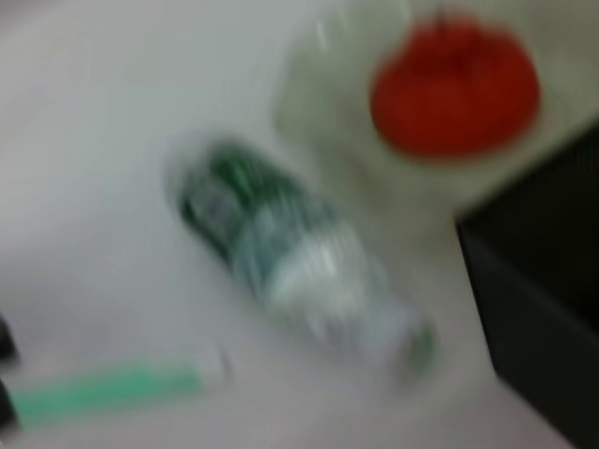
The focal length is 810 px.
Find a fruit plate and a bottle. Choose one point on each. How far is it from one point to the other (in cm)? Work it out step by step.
Fruit plate: at (591, 16), depth ≈ 46.9 cm
Bottle: at (292, 250), depth ≈ 37.4 cm
Difference in the image plane ≈ 21.5 cm
Depth difference = 46.9 - 37.4 = 9.5 cm
Total distance = sqrt(difference in the image plane^2 + depth difference^2) = sqrt(21.5^2 + 9.5^2) = 23.5 cm
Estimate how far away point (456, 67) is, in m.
0.441
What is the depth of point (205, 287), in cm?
45.3
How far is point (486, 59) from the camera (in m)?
0.441
